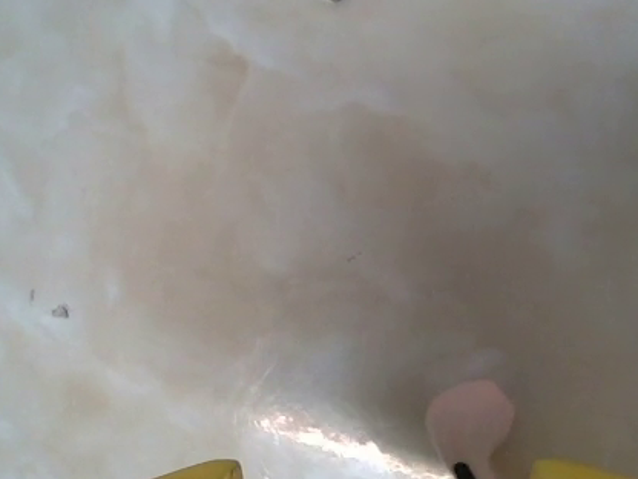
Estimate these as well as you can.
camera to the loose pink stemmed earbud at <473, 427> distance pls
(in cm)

11.2

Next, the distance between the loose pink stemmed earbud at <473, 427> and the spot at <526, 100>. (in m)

0.062

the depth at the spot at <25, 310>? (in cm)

15.8

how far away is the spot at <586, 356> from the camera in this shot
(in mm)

106

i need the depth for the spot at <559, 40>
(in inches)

4.1

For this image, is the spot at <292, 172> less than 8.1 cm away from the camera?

no

